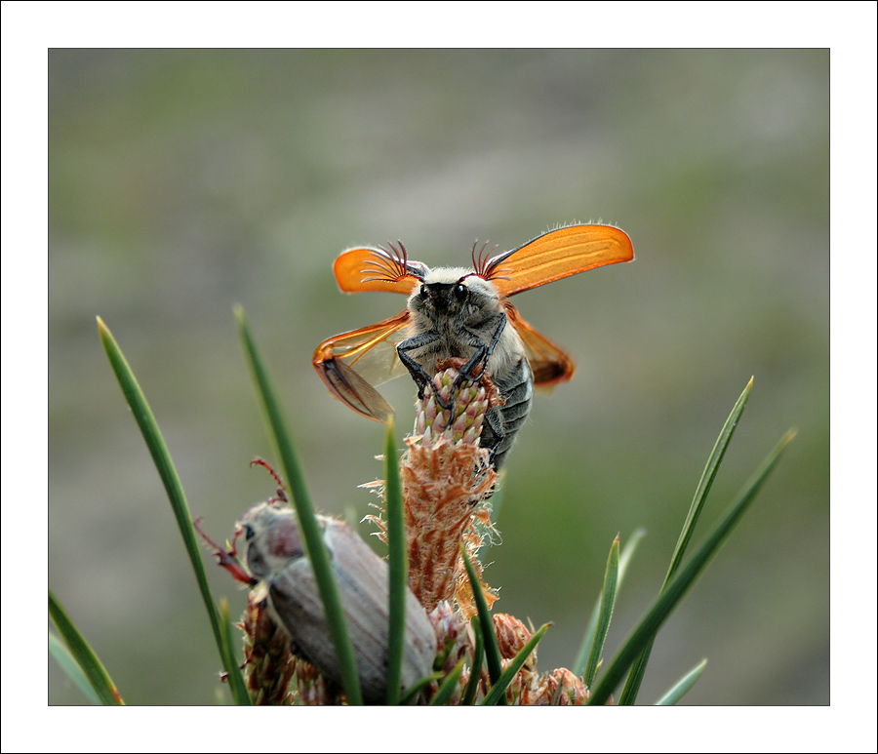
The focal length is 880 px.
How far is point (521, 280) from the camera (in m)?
0.092
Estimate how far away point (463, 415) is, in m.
0.079
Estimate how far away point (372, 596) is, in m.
0.065
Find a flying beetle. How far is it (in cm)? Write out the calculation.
Position in the image: (462, 322)
Opposite edges: (316, 369), (632, 257)
Size in pixels = sqrt((632 - 316)**2 + (369 - 257)**2) = 335 px
Real size ~ 3.7 cm
Distance from the camera = focal length * real size / size in pixels = 880 * 3.7 / 335 = 9.7 cm
